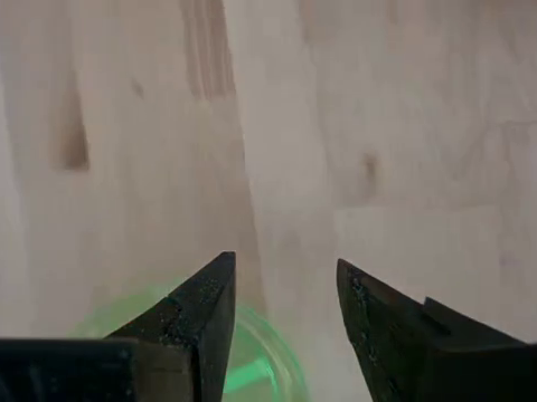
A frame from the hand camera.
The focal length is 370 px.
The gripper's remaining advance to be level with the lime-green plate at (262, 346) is 8.5 centimeters.
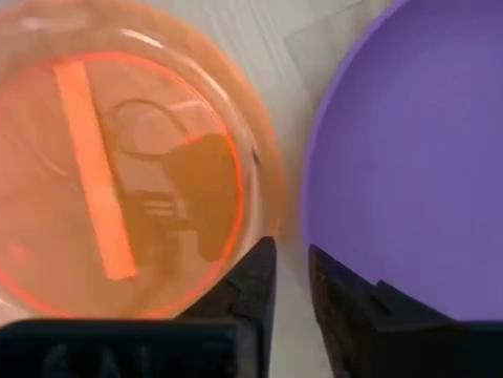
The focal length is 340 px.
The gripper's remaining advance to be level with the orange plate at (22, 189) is 4.8 centimeters.
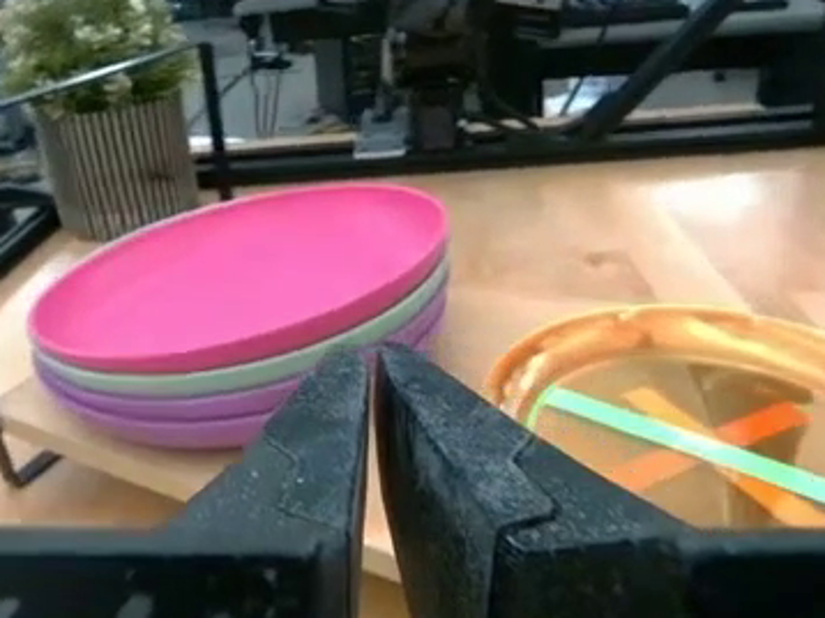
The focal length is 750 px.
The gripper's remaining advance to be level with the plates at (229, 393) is 13.8 centimeters.
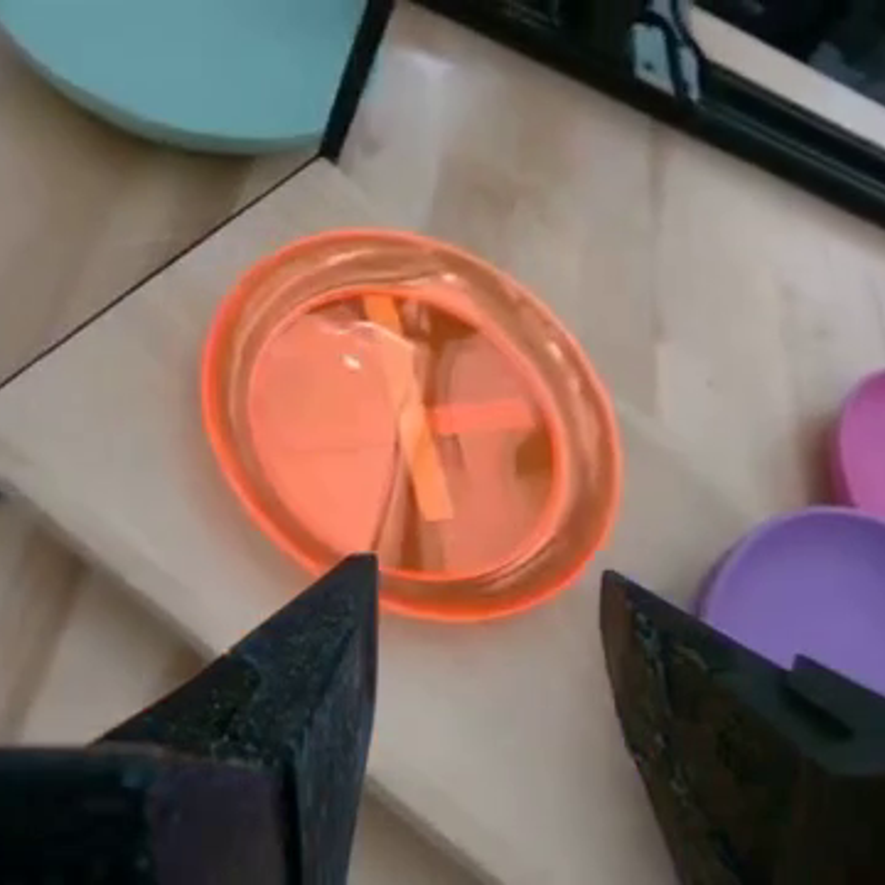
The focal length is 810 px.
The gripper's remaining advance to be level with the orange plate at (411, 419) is 18.2 centimeters.
